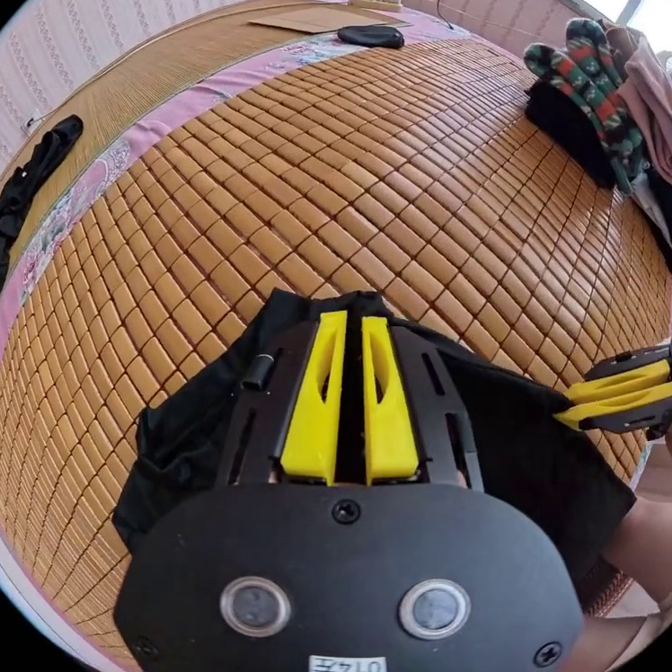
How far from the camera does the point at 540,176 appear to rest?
278 mm

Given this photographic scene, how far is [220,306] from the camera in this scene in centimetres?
23.2

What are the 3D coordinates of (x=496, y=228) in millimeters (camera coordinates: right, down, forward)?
(198, -131, 256)

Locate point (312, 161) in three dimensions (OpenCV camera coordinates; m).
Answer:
(-0.032, -0.211, 0.262)

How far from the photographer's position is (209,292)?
0.233m

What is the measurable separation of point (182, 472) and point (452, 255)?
0.347 m

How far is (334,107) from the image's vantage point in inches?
11.06

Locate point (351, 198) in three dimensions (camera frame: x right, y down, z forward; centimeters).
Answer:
(1.6, -15.2, 25.3)

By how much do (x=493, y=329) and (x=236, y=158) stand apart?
37.1 cm

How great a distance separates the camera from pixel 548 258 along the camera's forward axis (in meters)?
0.254

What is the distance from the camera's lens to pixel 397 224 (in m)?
0.251

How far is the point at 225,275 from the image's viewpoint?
0.775 ft

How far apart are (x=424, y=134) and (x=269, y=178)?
0.233 metres

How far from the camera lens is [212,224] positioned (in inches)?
9.64

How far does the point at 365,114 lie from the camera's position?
0.280 m

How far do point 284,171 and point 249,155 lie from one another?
61 mm

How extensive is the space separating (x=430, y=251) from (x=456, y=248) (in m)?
0.033

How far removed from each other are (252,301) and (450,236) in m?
0.223
